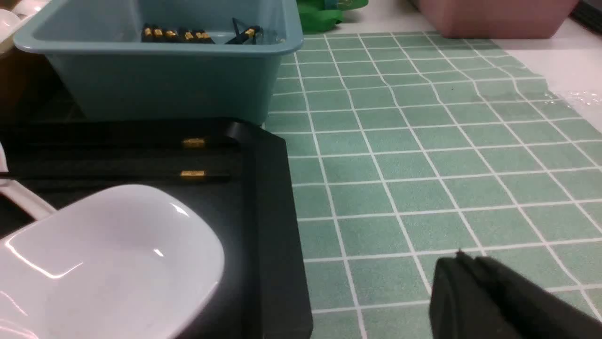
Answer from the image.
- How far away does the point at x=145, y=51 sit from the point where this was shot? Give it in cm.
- 31.9 cm
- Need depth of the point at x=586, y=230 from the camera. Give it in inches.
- 12.0 in
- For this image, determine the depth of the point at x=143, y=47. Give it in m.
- 0.322 m
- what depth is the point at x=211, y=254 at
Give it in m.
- 0.239 m
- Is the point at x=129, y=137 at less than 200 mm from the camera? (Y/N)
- N
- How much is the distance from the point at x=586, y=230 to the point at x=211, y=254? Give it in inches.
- 10.3 in
